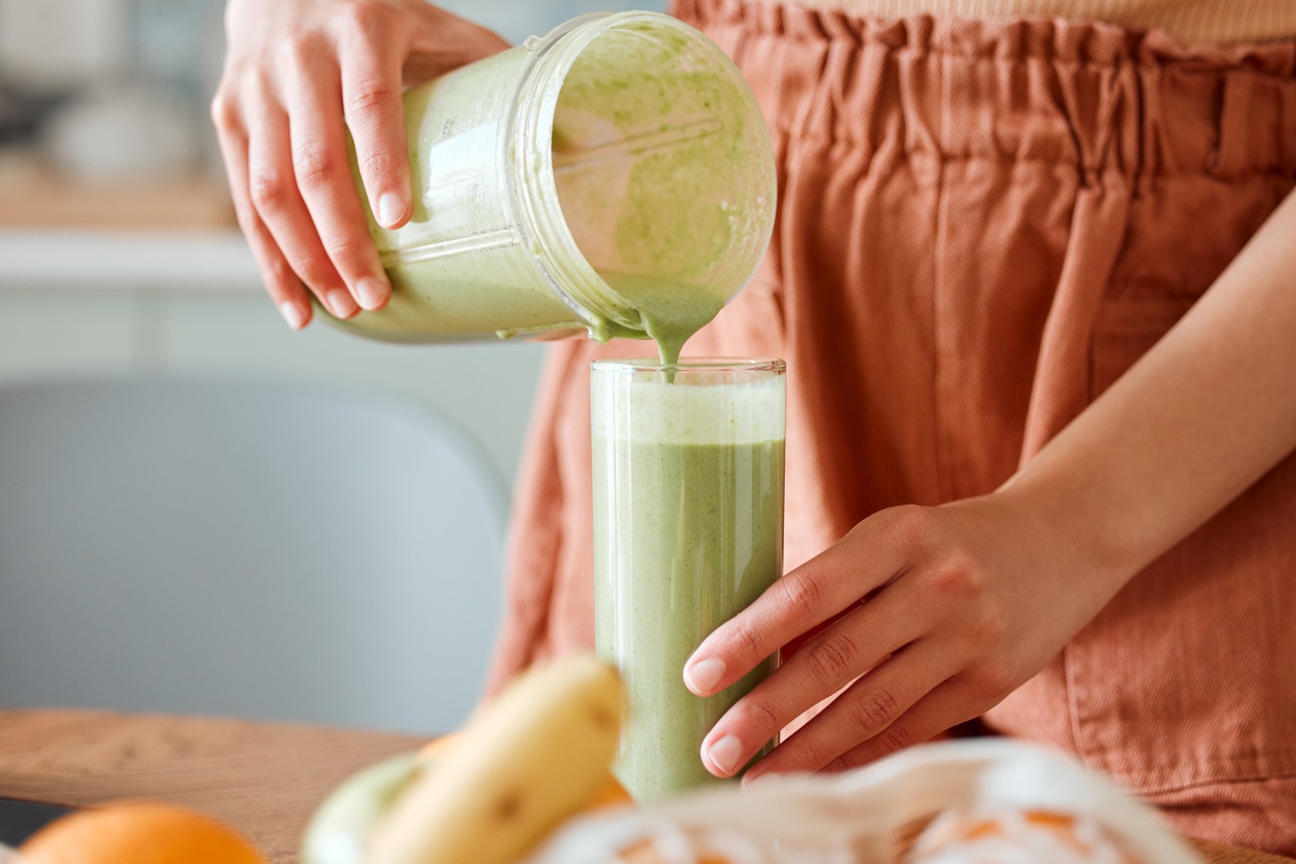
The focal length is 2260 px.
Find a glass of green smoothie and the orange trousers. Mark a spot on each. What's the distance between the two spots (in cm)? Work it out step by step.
Glass of green smoothie: at (682, 540), depth ≈ 77.9 cm
Orange trousers: at (1009, 341), depth ≈ 97.0 cm
Difference in the image plane ≈ 15.2 cm
Depth difference = 97.0 − 77.9 = 19.1 cm
Total distance = √(difference in the image plane² + depth difference²) = √(15.2² + 19.1²) = 24.4 cm
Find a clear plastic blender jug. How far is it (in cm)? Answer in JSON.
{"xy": [575, 183], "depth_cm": 78.4}
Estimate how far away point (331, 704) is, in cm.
128.2
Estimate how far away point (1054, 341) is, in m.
0.938
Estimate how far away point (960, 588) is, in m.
0.774
